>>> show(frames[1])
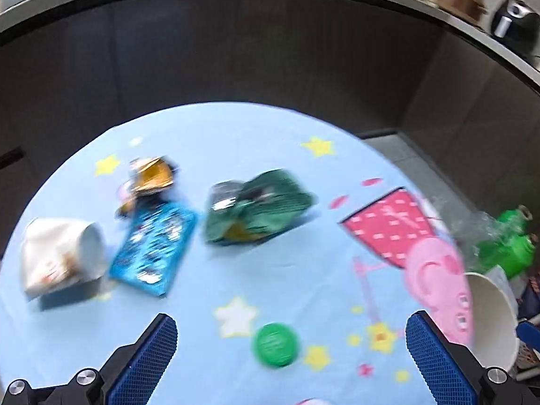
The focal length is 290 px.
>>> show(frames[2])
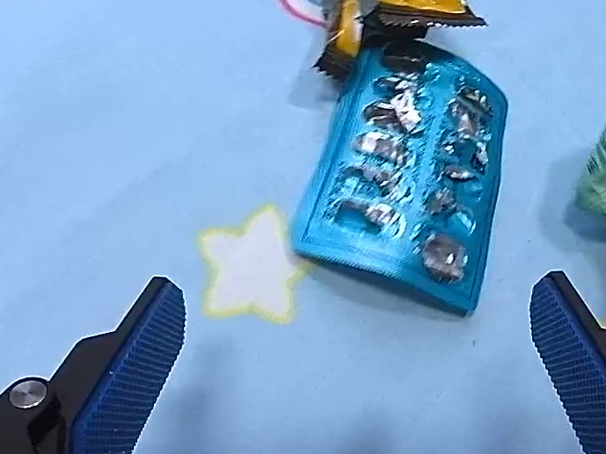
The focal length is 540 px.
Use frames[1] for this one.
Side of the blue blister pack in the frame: left.
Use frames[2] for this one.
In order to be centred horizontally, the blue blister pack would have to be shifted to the left.
